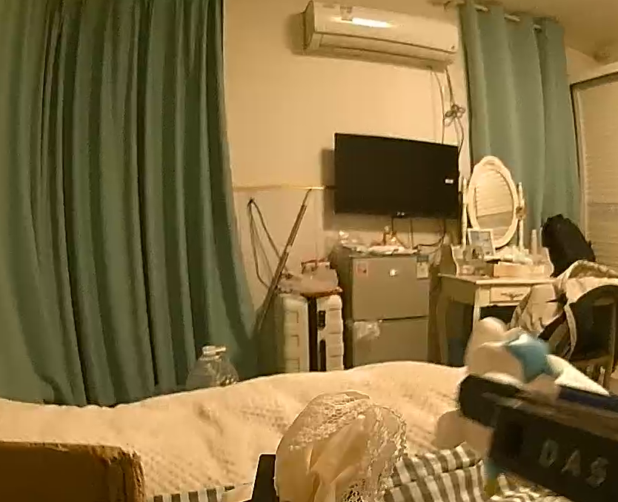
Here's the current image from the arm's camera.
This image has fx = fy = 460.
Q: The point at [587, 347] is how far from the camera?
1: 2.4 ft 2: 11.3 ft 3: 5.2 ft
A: 3
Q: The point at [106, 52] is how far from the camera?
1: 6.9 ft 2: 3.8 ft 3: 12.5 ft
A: 1
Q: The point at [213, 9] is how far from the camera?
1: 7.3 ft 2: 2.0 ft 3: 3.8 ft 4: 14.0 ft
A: 1
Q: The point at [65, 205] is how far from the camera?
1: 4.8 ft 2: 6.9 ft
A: 2
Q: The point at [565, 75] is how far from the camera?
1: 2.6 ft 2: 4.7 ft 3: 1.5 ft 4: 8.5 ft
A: 4
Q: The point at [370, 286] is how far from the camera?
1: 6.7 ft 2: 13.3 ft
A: 1
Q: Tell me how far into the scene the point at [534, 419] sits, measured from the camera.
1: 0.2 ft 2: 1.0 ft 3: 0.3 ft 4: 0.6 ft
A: 3
